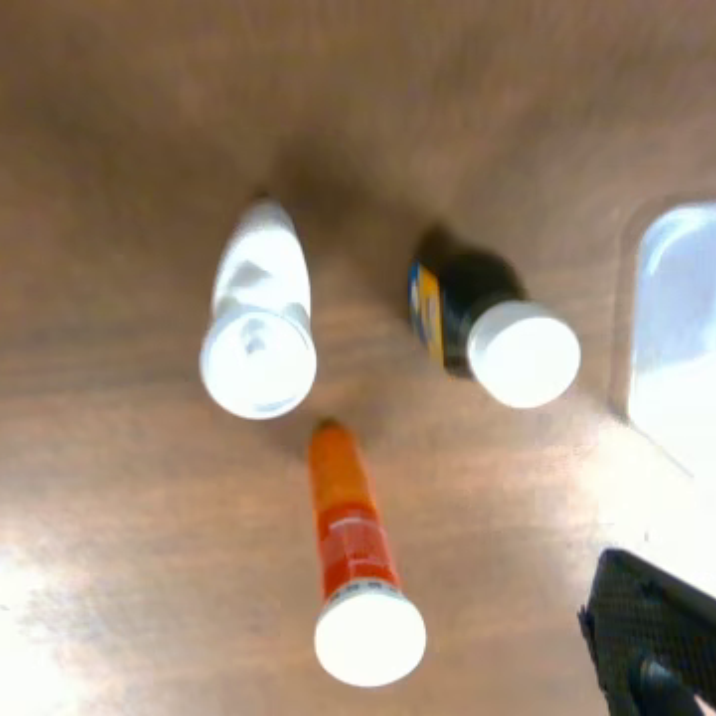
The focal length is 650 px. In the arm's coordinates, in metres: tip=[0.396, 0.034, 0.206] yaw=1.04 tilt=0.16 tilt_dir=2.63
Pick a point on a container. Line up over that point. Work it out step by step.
Container: pixel (370, 627)
Where the gripper would land: (279, 406)
Gap right in the image ≈ 0.028 m
Gap up in the image ≈ -0.076 m
Image right, in the arm's axes = (cos(yaw), sin(yaw)) = (cos(1.04), sin(1.04)) = (0.506, 0.862)
Image up, in the arm's axes = (-sin(yaw), cos(yaw)) = (-0.862, 0.506)
Move = gap right × image right + gap up × image up = 0.028 × (0.506, 0.862) + (-0.076) × (-0.862, 0.506) = (0.080, -0.014) m
Target = tip + move = (0.396, 0.034) + (0.080, -0.014) = (0.476, 0.020) m
Distance to move = √(0.080² + (-0.014)²) = 0.081 m
Lined up before the move (within 0.02 m)? 0.081 ≥ 0.02, so no
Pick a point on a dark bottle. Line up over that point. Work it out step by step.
Dark bottle: pixel (500, 341)
Where the gripper would land: (279, 406)
Gap right in the image ≈ 0.067 m
Gap up in the image ≈ 0.009 m
Image right, in the arm's axes = (cos(yaw), sin(yaw)) = (cos(1.04), sin(1.04)) = (0.506, 0.862)
Image up, in the arm's axes = (-sin(yaw), cos(yaw)) = (-0.862, 0.506)
Move = gap right × image right + gap up × image up = 0.067 × (0.506, 0.862) + 0.009 × (-0.862, 0.506) = (0.026, 0.062) m
Target = tip + move = (0.396, 0.034) + (0.026, 0.062) = (0.422, 0.096) m
Distance to move = √(0.026² + 0.062²) = 0.067 m
Lined up before the move (within 0.02 m)? 0.067 ≥ 0.02, so no
